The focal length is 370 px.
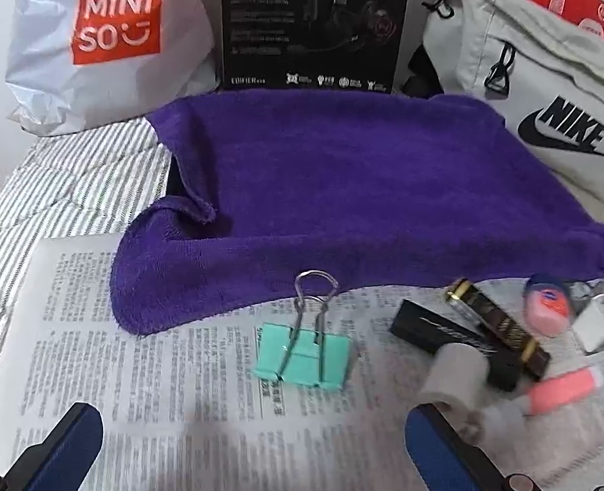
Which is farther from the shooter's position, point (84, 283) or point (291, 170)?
point (291, 170)

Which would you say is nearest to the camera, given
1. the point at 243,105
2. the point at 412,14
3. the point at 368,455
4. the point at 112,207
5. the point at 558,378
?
the point at 368,455

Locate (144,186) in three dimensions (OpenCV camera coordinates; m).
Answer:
(-0.122, -0.050, 0.267)

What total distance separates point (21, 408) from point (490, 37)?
525 millimetres

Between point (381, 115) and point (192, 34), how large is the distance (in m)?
0.211

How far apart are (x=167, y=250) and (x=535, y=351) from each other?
0.211 m

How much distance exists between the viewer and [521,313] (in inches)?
8.18

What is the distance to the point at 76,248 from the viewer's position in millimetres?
206

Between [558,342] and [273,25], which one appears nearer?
[558,342]

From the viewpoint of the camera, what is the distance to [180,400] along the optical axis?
0.148 m

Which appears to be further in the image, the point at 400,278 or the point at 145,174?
the point at 145,174

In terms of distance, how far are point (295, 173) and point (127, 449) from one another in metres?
0.220

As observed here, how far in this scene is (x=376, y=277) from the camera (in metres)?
0.200

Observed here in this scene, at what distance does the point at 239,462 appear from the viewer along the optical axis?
130 mm

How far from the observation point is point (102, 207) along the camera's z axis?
0.812ft

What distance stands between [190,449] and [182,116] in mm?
250

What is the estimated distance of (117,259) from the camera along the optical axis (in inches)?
6.71

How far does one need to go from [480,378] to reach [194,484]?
13.4 cm

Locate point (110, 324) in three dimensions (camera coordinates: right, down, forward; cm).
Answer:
(-10.2, 4.0, 17.2)

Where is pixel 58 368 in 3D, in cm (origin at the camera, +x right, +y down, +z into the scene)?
(-12.4, 6.0, 14.8)

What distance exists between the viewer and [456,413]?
13.8cm

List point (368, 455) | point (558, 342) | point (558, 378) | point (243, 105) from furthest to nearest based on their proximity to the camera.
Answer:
point (243, 105), point (558, 342), point (558, 378), point (368, 455)

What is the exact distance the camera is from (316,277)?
190 millimetres
